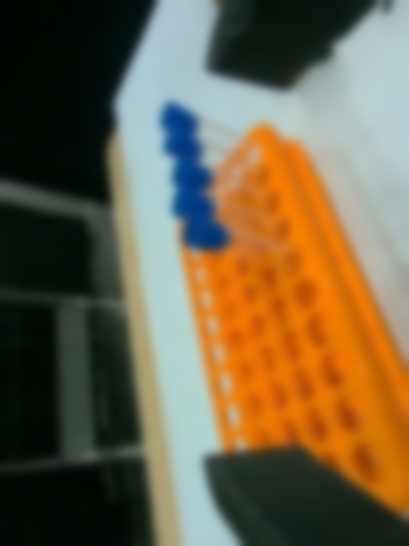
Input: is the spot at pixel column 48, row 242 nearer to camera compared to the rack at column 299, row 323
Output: no
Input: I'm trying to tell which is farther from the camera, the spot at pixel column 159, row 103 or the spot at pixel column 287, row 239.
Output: the spot at pixel column 159, row 103
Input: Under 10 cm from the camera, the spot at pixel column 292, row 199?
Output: no
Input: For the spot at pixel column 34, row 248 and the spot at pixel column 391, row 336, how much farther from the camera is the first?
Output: 222.5 cm
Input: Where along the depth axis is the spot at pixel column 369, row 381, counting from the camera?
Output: 17.1 cm
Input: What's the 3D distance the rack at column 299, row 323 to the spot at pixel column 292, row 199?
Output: 7.6 cm
